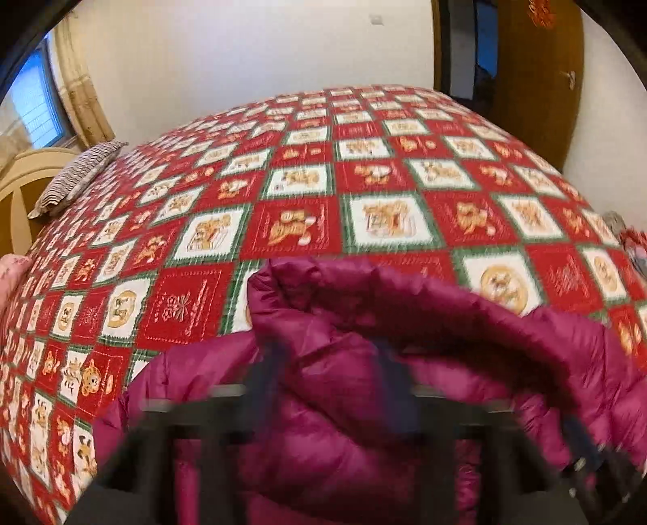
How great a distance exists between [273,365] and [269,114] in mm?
695

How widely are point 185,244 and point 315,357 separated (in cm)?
20.9

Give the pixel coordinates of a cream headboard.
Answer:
(20, 190)

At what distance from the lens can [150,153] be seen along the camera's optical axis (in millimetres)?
635

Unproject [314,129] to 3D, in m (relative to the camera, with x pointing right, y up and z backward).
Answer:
(-0.023, 0.287, -0.426)

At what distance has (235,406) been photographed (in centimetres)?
7.0

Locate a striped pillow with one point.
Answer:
(77,178)

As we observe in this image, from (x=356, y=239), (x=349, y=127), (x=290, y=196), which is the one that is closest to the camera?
(x=356, y=239)

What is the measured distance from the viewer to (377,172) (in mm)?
284

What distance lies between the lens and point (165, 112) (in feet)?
3.952

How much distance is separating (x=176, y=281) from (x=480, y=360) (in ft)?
0.844

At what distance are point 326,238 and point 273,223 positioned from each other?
6.1 centimetres

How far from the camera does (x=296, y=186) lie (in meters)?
0.284

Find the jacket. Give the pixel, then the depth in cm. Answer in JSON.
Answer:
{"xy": [344, 424], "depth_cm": 10.8}

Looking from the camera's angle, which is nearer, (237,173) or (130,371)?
(130,371)

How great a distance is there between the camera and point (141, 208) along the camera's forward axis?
13.54 inches

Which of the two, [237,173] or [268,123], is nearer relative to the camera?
[237,173]

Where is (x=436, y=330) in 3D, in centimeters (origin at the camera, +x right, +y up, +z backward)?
(6.3, -3.1, -13.1)

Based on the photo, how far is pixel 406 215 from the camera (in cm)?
22.8

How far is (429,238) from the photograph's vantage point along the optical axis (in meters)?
0.204
